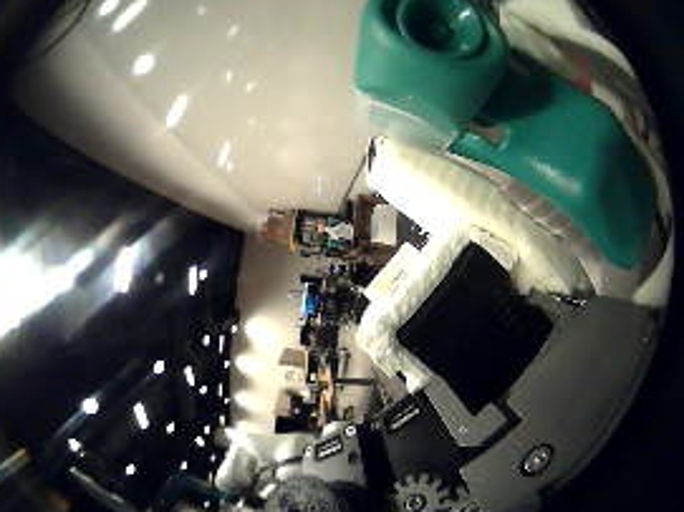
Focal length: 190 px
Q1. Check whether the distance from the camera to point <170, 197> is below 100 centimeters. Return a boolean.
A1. False

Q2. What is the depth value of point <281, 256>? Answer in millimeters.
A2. 5805

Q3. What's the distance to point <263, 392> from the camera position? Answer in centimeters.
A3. 524.0

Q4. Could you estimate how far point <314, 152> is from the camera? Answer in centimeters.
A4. 115.0

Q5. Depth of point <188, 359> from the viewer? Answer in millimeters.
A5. 3550

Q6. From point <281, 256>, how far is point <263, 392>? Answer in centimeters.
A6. 453.2

